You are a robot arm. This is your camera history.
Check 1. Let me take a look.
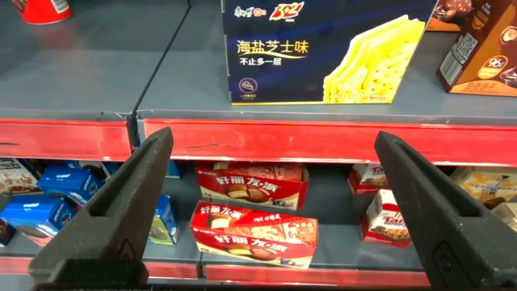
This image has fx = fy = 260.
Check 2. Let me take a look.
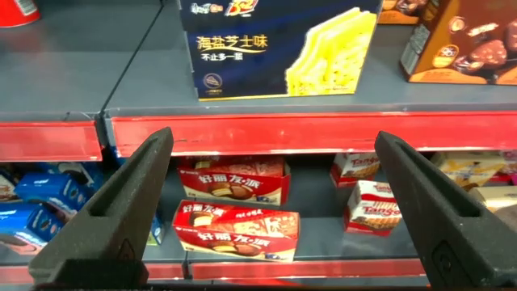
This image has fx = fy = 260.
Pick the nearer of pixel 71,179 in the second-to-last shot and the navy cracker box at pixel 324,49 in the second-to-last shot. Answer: The navy cracker box at pixel 324,49 in the second-to-last shot.
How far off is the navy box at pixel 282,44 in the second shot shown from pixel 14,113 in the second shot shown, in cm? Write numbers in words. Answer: Twenty-seven centimetres.
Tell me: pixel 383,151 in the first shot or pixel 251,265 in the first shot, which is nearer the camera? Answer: Pixel 383,151 in the first shot.
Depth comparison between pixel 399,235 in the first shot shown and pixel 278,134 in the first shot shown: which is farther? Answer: Pixel 399,235 in the first shot shown.
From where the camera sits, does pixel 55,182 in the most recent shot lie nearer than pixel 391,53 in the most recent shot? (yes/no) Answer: No.
